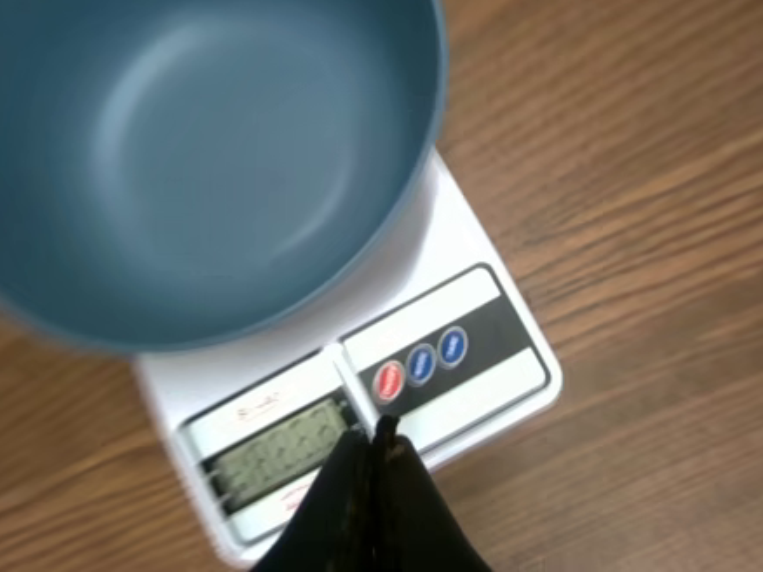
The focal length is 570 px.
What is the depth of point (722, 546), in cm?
21.9
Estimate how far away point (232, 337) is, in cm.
15.1
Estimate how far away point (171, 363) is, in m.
0.231
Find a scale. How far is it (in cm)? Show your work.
Position in the image: (417, 344)
Edges: (172, 460), (506, 271)
Apparent size = sqrt((506 - 172)**2 + (460 - 271)**2) = 384 px
True size ~ 15.4 cm
Depth = focal length * true size / apparent size = 570 * 15.4 / 384 = 22.9 cm
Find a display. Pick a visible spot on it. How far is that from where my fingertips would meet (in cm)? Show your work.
Where the fingertips would meet: pixel (376, 460), depth ~ 9.5 cm
Display: pixel (288, 449), depth ~ 22.6 cm
Forward = object depth - fingertip depth = 22.6 - 9.5 = 13.1 cm
Right of the fingertips ~ -3.6 cm
Down from the fingertips ~ 4.2 cm
Total distance = sqrt(forward**2 + right**2 + down**2) = sqrt(13.1**2 + (-3.6)**2 + 4.2**2) = 14.2 cm
